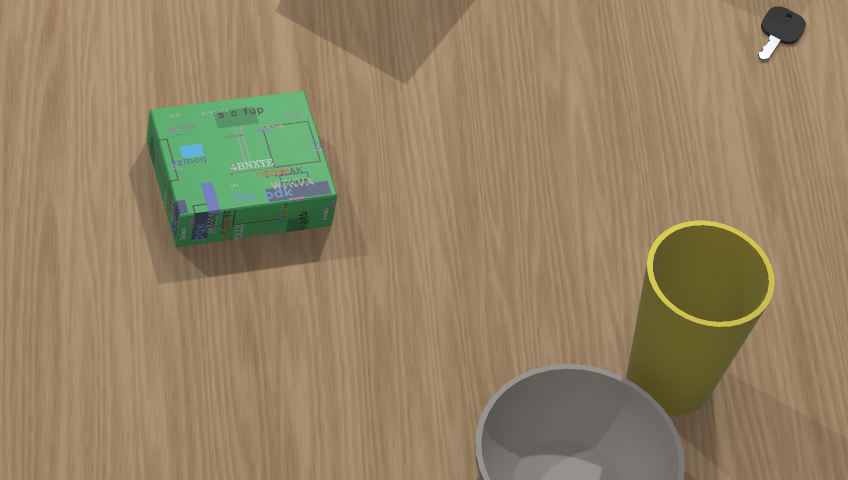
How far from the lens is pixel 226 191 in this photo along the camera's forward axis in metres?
1.523

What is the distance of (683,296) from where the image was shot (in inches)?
59.38

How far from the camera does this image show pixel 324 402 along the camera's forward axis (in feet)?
4.881

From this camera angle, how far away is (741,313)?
4.877 feet

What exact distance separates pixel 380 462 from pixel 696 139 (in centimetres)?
29.6

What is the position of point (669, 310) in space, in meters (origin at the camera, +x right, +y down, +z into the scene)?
(0.124, 0.036, 1.434)

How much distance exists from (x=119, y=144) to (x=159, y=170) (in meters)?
0.036

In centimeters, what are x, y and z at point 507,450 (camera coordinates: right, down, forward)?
(4.3, 10.9, 147.5)

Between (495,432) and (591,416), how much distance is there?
0.056 meters

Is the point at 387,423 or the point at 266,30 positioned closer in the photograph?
the point at 387,423

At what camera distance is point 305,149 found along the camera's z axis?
1548mm

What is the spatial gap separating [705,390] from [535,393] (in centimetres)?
9.2

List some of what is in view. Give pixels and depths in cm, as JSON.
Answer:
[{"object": "box", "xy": [240, 168], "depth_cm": 153.4}, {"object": "key", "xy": [780, 29], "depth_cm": 168.7}]

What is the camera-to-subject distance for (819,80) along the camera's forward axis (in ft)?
5.482

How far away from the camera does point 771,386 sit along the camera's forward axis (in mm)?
1535

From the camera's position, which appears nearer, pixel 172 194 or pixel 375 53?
pixel 172 194

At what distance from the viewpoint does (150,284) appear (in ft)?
4.973
